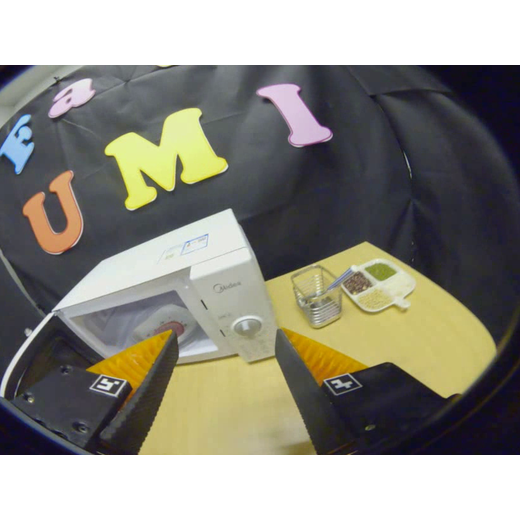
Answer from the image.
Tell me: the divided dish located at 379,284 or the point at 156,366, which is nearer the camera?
point at 156,366
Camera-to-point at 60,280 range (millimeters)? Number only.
552
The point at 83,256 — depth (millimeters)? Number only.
553
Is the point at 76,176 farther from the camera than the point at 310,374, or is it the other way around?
point at 76,176
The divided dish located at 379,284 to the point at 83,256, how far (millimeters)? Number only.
965
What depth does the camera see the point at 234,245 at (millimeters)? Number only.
291
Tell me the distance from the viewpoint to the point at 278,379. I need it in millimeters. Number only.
307
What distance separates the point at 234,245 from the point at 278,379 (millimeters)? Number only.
280
